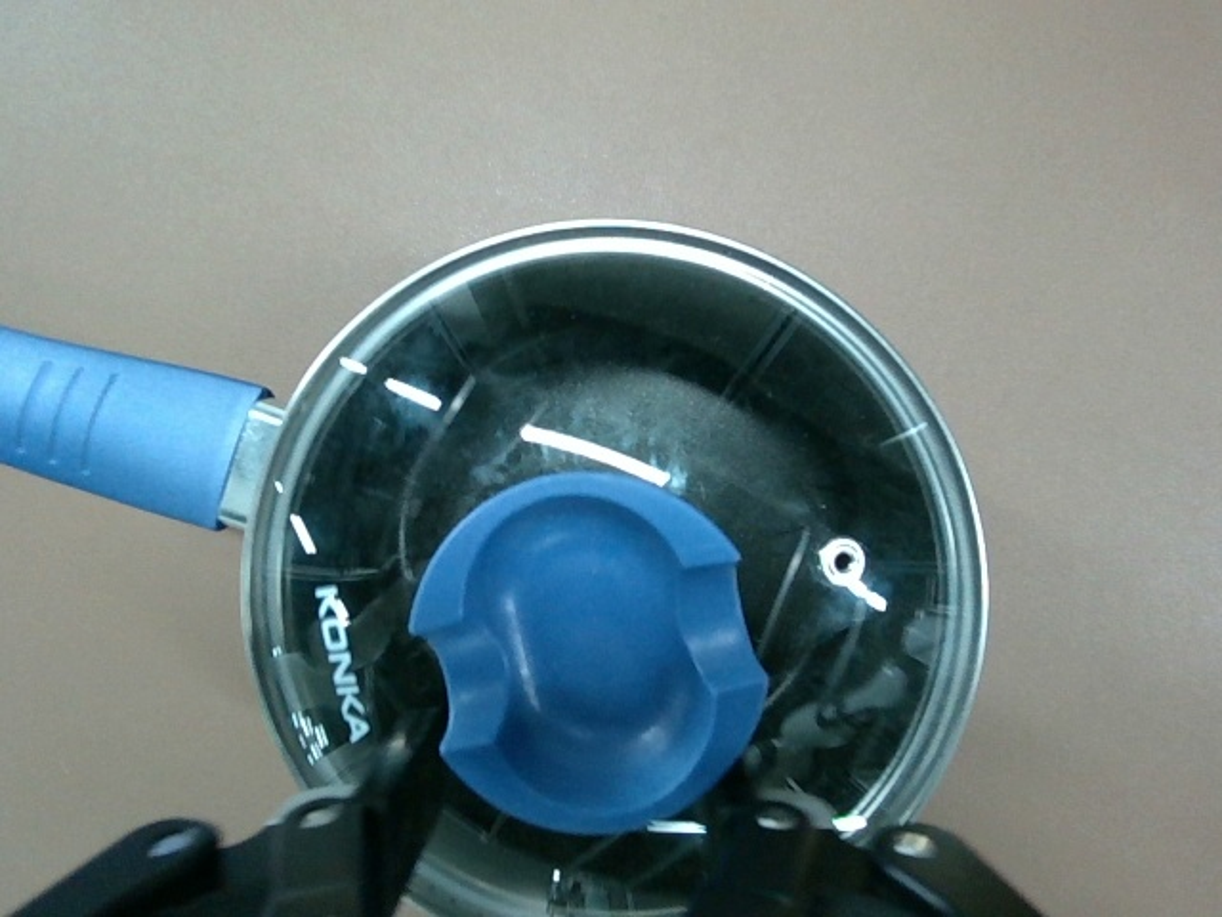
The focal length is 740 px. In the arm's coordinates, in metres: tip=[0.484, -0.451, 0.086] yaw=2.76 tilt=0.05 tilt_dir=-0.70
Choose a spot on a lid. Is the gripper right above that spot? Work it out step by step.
Lid: at (669, 358)
Spot straight below the gripper: (570, 746)
Offset right in the image: about 0.023 m
Offset up in the image: about 0.085 m
Image right, in the arm's axes = (cos(yaw), sin(yaw)) = (cos(2.76), sin(2.76)) = (-0.928, 0.372)
Image up, in the arm's axes = (-sin(yaw), cos(yaw)) = (-0.372, -0.928)
Move = offset right * image right + offset up * image up = 0.023 * (-0.928, 0.372) + 0.085 * (-0.372, -0.928) = (-0.053, -0.070) m
Target = tip + move = (0.484, -0.451) + (-0.053, -0.070) = (0.431, -0.521) m
Distance to move = sqrt((-0.053)^2 + (-0.070)^2) = 0.088 m
Lined up (within 0.02 m)? 0.088 >= 0.02, so no
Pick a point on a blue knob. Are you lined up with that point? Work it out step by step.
Blue knob: at (579, 612)
Spot straight below the gripper: (570, 746)
Offset right in the image: about 0.006 m
Offset up in the image: about 0.039 m
Image right, in the arm's axes = (cos(yaw), sin(yaw)) = (cos(2.76), sin(2.76)) = (-0.928, 0.372)
Image up, in the arm's axes = (-sin(yaw), cos(yaw)) = (-0.372, -0.928)
Move = offset right * image right + offset up * image up = 0.006 * (-0.928, 0.372) + 0.039 * (-0.372, -0.928) = (-0.020, -0.034) m
Target = tip + move = (0.484, -0.451) + (-0.020, -0.034) = (0.464, -0.485) m
Distance to move = sqrt((-0.020)^2 + (-0.034)^2) = 0.039 m
Lined up (within 0.02 m)? 0.039 >= 0.02, so no
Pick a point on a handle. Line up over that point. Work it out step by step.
Handle: at (134, 430)
Spot straight below the gripper: (570, 746)
Offset right in the image: about -0.106 m
Offset up in the image: about 0.072 m
Image right, in the arm's axes = (cos(yaw), sin(yaw)) = (cos(2.76), sin(2.76)) = (-0.928, 0.372)
Image up, in the arm's axes = (-sin(yaw), cos(yaw)) = (-0.372, -0.928)
Move = offset right * image right + offset up * image up = -0.106 * (-0.928, 0.372) + 0.072 * (-0.372, -0.928) = (0.072, -0.106) m
Target = tip + move = (0.484, -0.451) + (0.072, -0.106) = (0.556, -0.557) m
Distance to move = sqrt(0.072^2 + (-0.106)^2) = 0.128 m
Lined up before the move (within 0.02 m)? 0.128 >= 0.02, so no
